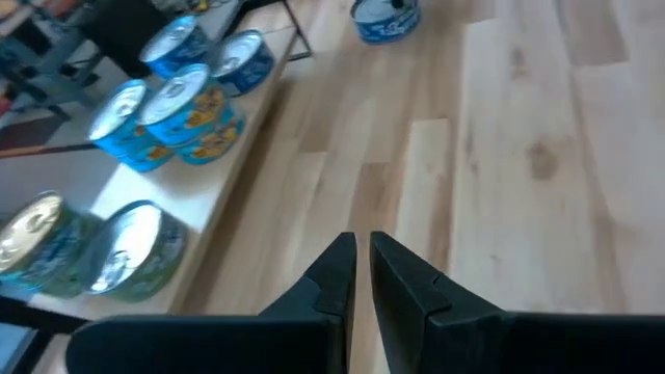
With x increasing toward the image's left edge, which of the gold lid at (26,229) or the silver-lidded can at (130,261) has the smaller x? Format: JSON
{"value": "the silver-lidded can"}
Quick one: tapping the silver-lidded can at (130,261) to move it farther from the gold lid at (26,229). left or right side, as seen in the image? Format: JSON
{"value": "left"}
